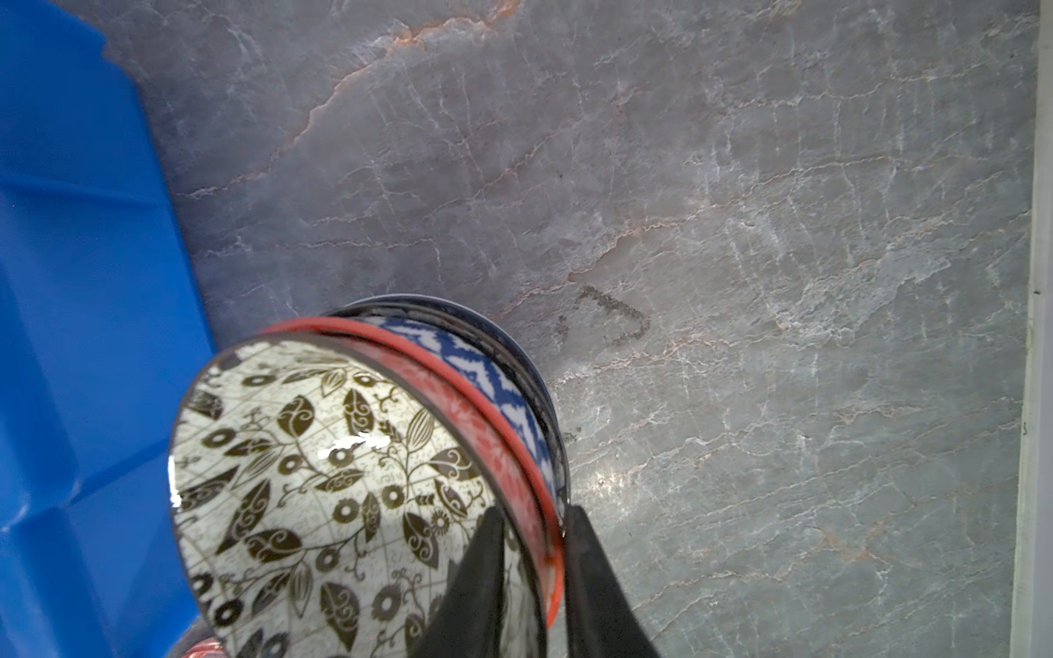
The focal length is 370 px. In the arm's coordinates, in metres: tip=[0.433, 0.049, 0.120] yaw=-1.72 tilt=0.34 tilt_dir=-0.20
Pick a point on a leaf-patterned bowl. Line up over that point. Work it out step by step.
Leaf-patterned bowl: at (319, 483)
Spot straight below the gripper: (528, 528)
Error right in the picture ≈ -0.075 m
Error up in the picture ≈ -0.011 m, ignoring height (the point only appears above the landing spot because of the viewpoint)
Picture right, in the arm's axes = (cos(yaw), sin(yaw)) = (cos(-1.72), sin(-1.72)) = (-0.149, -0.989)
Picture up, in the arm's axes = (-sin(yaw), cos(yaw)) = (0.989, -0.149)
Move = error right × picture right + error up × picture up = -0.075 × (-0.149, -0.989) + (-0.011) × (0.989, -0.149) = (0.000, 0.076) m
Target = tip + move = (0.433, 0.049) + (0.000, 0.076) = (0.433, 0.125) m
Length of the move = √(0.000² + 0.076²) = 0.076 m
Lined up before moving (within 0.02 m)? 0.076 ≥ 0.02, so no
